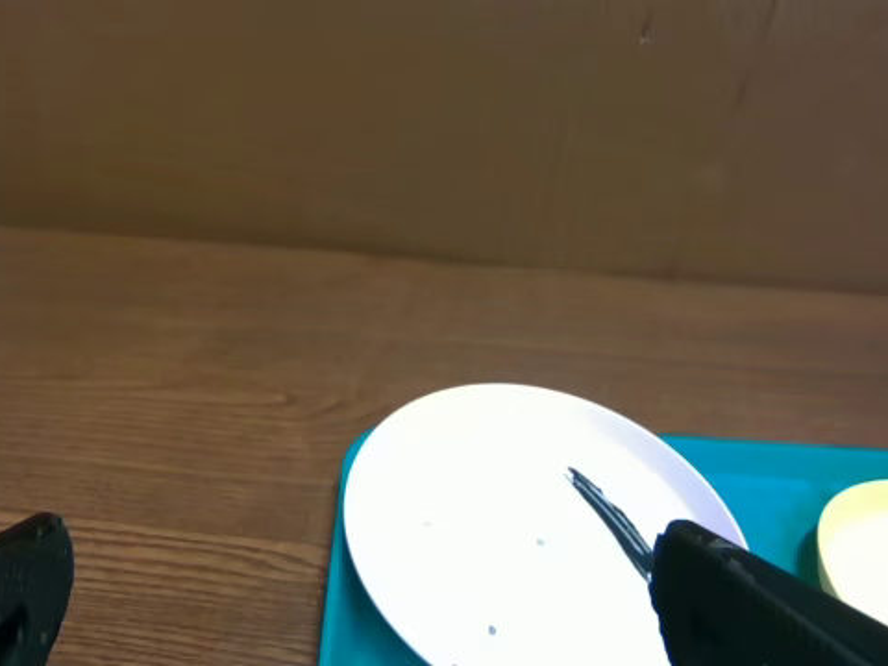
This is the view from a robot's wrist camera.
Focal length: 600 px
Is the white plate at column 509, row 500 less than 0.1 m away from the gripper tips or not? Return a boolean.

False

